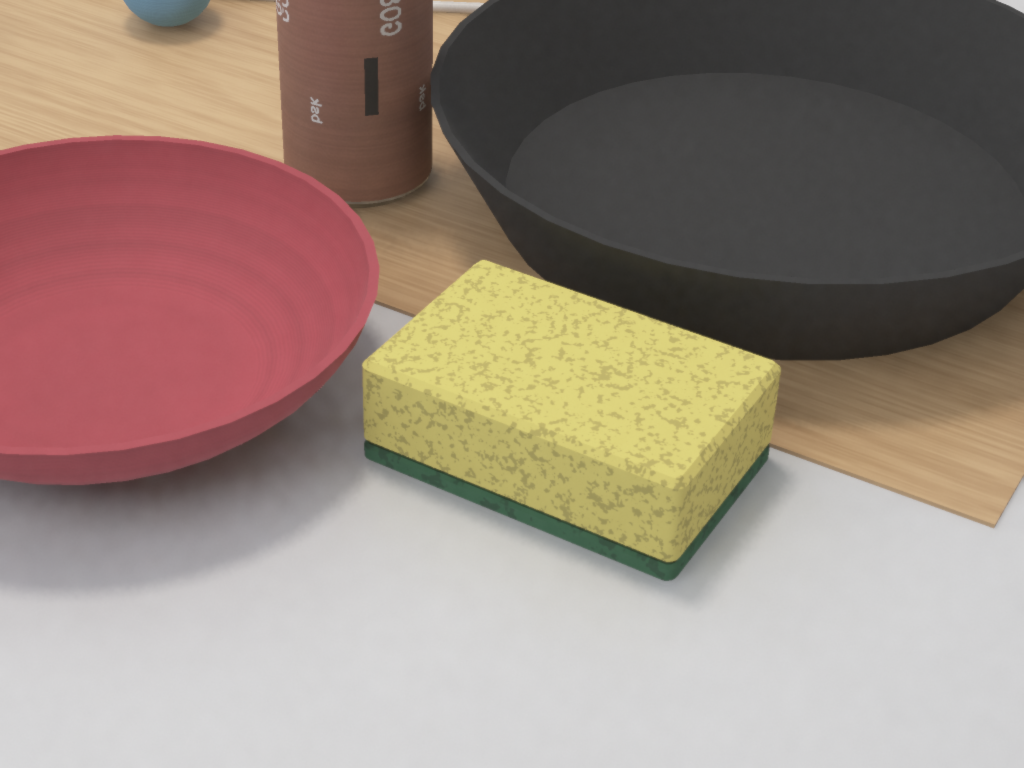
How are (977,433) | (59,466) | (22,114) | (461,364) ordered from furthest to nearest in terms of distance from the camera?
(22,114), (977,433), (461,364), (59,466)

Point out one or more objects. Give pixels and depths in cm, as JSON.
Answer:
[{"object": "sponge", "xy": [571, 416], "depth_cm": 50.0}]

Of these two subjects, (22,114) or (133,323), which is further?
(22,114)

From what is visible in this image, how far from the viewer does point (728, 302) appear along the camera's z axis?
553 millimetres

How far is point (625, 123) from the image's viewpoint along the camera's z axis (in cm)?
69.5

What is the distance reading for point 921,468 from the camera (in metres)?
0.541

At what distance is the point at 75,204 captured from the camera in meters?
0.606

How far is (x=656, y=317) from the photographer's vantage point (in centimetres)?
57.7

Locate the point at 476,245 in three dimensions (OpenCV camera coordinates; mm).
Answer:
(-12, -47, 631)

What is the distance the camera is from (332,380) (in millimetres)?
569

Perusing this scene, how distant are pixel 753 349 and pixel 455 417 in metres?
0.116

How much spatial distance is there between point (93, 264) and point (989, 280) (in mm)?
285

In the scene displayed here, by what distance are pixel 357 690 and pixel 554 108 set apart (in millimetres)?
302

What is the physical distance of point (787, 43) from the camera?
728 millimetres

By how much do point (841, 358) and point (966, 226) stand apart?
94mm

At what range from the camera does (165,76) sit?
0.723m

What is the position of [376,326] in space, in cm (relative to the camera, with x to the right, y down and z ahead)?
(-4.4, -1.9, 59.3)
